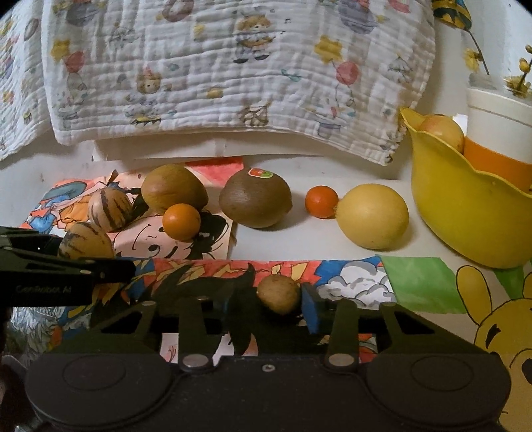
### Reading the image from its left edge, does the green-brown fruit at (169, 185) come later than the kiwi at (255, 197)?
no

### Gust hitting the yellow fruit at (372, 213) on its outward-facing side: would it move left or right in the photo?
left

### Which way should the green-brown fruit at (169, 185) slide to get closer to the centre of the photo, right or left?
right

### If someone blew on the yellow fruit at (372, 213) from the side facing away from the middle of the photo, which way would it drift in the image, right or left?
left

